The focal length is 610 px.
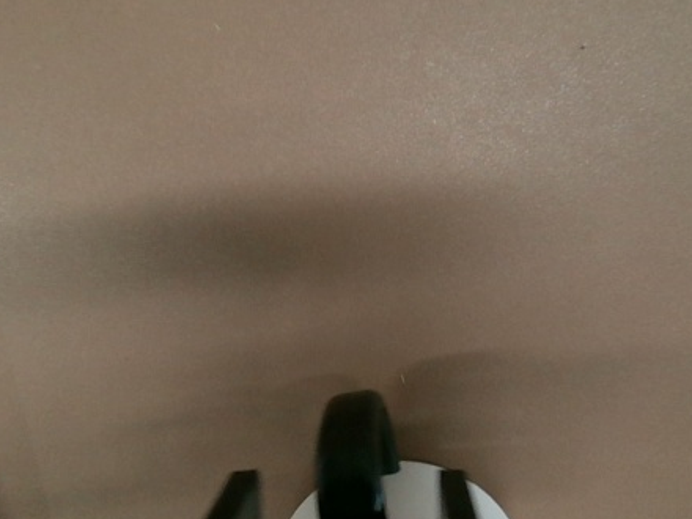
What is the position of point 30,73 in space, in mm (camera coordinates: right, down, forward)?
(-99, -58, 199)

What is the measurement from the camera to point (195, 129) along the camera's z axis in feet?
0.64

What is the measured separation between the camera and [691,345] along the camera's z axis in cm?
18.9

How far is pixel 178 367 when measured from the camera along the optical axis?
0.21 metres

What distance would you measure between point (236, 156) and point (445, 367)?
0.315 feet

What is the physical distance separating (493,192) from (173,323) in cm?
11.3

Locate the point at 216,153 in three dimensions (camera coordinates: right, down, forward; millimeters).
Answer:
(-41, -33, 196)

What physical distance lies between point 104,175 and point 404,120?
3.85 inches

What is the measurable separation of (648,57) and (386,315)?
0.371 ft

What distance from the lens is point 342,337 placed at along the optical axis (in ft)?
0.66

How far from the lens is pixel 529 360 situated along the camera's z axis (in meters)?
0.20

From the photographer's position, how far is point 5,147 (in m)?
0.20

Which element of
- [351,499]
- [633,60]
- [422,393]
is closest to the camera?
[351,499]

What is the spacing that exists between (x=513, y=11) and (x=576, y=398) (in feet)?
0.41

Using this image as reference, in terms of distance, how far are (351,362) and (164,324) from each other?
64mm

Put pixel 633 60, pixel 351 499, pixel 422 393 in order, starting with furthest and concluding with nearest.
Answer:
pixel 422 393, pixel 633 60, pixel 351 499

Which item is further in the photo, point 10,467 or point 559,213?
point 10,467

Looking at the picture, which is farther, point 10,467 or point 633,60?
point 10,467

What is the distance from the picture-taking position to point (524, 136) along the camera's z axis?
186mm

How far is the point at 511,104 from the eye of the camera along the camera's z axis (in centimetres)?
18.5

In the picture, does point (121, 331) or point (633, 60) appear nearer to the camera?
point (633, 60)

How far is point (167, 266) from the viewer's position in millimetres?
204

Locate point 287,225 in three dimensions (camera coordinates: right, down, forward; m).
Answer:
(-0.019, -0.011, 0.198)
